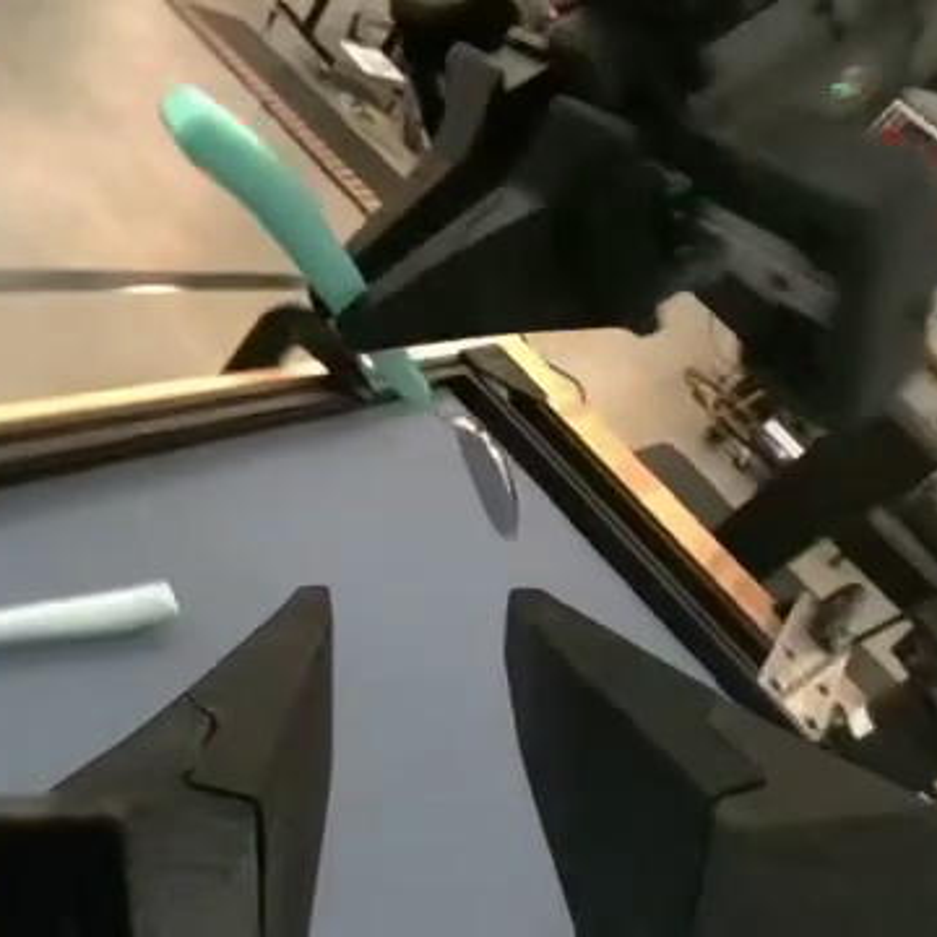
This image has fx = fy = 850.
Suppose the planner flips the frame vertically. Which side, left or right, holds the pale blue handle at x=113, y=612?
(A) left (B) right
Answer:
A
For the slowest grab of the pale blue handle, should the gripper parked at the left or right edge of the picture be used?
(A) left (B) right
Answer:
B
